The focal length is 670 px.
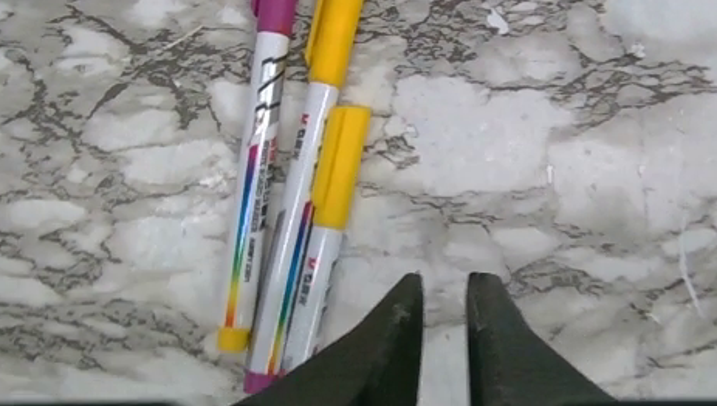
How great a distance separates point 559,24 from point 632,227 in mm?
79

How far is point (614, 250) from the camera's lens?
0.235 m

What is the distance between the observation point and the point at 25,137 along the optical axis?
0.722ft

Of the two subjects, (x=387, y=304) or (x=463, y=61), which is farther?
(x=463, y=61)

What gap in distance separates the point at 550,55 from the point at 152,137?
0.136 metres

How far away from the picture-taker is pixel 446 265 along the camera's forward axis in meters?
0.230

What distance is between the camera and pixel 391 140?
229 millimetres

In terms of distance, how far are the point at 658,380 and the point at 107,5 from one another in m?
0.227

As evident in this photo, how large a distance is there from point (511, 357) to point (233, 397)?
15.1cm

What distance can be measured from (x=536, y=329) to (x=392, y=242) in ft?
0.198

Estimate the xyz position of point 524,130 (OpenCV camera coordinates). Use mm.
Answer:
(59, -26, 233)

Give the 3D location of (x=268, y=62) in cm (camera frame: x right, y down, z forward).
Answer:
(-2.7, -4.4, 21.8)

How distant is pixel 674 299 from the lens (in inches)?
9.31

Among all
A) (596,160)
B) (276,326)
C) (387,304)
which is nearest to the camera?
(387,304)

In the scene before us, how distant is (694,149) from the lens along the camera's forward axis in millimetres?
239

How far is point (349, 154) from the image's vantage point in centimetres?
21.8

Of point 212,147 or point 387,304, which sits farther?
point 212,147

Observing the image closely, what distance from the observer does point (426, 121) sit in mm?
230

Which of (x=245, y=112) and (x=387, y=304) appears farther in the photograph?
(x=245, y=112)

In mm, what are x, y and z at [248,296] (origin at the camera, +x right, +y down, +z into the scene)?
(-32, 29, 215)

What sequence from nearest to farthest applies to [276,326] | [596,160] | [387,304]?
[387,304]
[276,326]
[596,160]

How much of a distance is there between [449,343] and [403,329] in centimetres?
12.7

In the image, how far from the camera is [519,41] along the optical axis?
0.234 m
